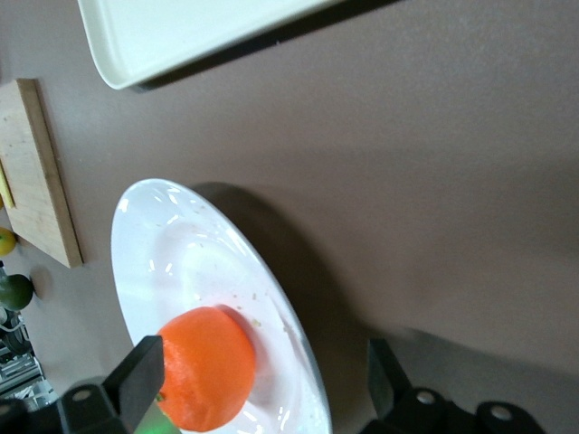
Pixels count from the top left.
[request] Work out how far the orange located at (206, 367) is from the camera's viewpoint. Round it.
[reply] About 19 centimetres.
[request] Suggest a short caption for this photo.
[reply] Gripper reaching toward a white dish
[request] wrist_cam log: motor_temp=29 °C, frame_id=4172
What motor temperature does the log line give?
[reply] The log line gives a motor temperature of 29 °C.
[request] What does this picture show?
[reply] A robot gripper's two dark fingers are at the bottom edge, with a round orange item on a white dish between them, and a pale tray and a wooden board lie elsewhere on a grey-brown surface.
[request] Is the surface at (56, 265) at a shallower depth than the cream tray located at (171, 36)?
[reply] No.
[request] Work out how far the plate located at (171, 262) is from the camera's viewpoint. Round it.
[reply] About 25 centimetres.
